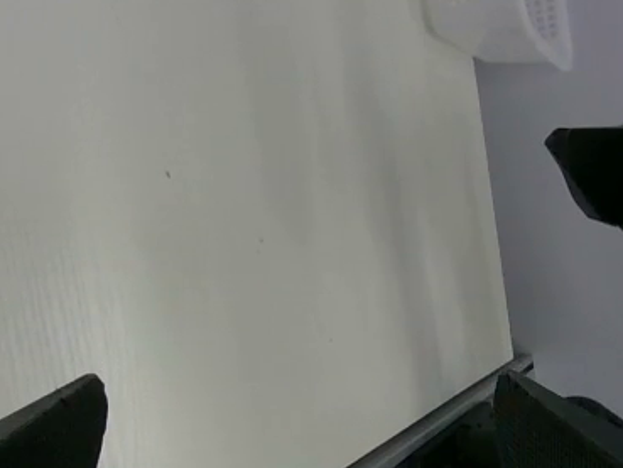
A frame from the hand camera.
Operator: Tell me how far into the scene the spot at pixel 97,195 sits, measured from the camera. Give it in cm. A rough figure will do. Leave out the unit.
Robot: 32
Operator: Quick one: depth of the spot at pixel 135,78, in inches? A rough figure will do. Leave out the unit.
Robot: 14
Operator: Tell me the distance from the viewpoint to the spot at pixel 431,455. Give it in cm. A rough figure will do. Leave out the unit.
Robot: 55
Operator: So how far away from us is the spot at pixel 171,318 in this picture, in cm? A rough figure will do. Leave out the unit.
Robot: 34
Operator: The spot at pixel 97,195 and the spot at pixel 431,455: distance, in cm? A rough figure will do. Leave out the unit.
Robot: 38
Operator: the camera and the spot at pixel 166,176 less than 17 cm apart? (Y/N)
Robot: N
